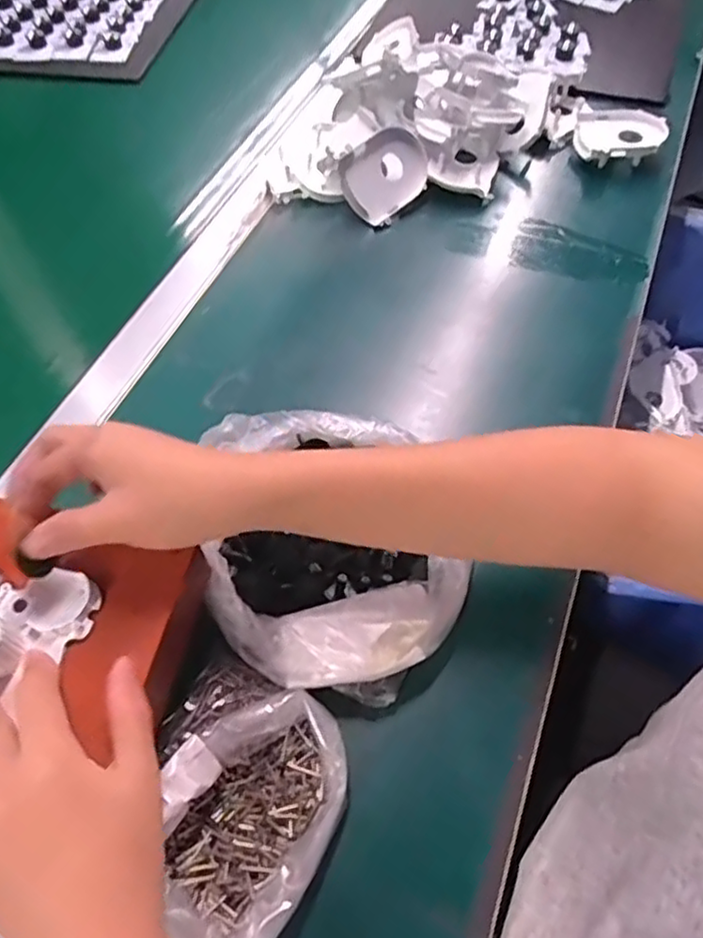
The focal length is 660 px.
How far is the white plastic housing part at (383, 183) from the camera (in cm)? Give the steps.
Edges: (348, 205), (422, 145)
True size ~ 8.8 cm
Size in pixels = sqrt((422 - 348)**2 + (205 - 145)**2) = 95 px
Depth = focal length * true size / size in pixels = 660 * 8.8 / 95 = 61.1 cm
